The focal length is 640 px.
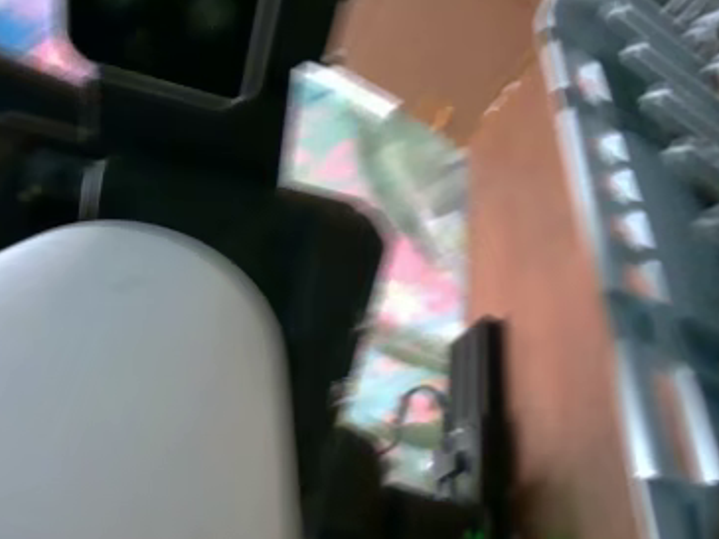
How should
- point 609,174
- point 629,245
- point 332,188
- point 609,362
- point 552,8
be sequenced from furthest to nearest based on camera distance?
point 332,188, point 552,8, point 609,362, point 609,174, point 629,245

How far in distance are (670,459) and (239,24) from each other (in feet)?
0.684

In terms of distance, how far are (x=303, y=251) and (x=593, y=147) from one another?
11.14 inches

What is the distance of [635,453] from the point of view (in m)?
0.233

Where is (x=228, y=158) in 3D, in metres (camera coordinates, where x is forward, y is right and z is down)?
(0.159, -0.031, -0.026)

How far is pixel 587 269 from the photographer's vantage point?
0.484 meters

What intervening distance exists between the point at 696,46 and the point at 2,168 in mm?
448

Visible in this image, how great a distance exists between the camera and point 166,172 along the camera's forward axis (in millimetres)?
155

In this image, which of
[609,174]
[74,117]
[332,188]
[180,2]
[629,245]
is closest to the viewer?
[180,2]

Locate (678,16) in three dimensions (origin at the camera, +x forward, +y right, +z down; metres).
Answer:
(0.467, 0.239, -0.189)

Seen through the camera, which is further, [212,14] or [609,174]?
[609,174]

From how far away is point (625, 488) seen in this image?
0.359 meters

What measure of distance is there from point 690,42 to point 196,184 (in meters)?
0.425

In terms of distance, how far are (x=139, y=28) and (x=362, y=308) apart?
7.9 centimetres

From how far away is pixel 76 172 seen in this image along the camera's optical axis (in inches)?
6.19

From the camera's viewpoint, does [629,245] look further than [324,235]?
Yes

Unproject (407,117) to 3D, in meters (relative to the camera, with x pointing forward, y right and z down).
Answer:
(0.886, 0.068, -0.207)

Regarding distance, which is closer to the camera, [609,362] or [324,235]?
[324,235]

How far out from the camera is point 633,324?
279 mm

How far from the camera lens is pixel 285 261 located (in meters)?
0.150

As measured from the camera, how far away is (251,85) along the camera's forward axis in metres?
0.153

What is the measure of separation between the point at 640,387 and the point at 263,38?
19.8 cm

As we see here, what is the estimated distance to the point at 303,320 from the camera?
0.468ft
